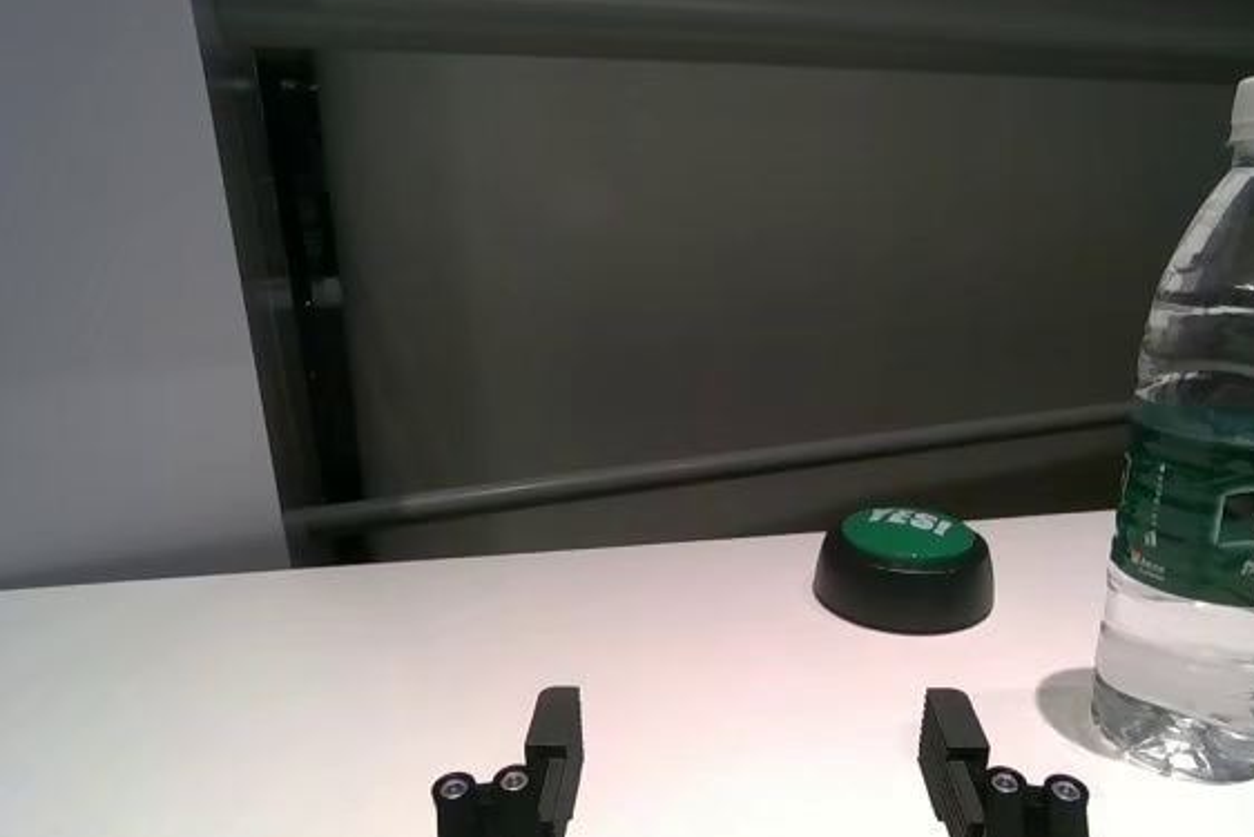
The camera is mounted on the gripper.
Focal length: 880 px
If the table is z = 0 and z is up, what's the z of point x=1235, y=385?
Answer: roughly 13.6 cm
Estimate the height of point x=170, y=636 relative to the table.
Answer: roughly 0.0 cm
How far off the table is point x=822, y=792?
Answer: roughly 0.0 cm
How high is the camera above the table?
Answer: roughly 19.4 cm
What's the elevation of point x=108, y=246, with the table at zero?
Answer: roughly 16.5 cm
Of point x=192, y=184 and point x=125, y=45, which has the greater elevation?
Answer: point x=125, y=45
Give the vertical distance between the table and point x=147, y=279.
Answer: roughly 14.9 cm
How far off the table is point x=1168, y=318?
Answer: roughly 15.3 cm
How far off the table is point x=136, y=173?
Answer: roughly 19.7 cm
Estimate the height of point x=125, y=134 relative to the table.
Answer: roughly 21.4 cm
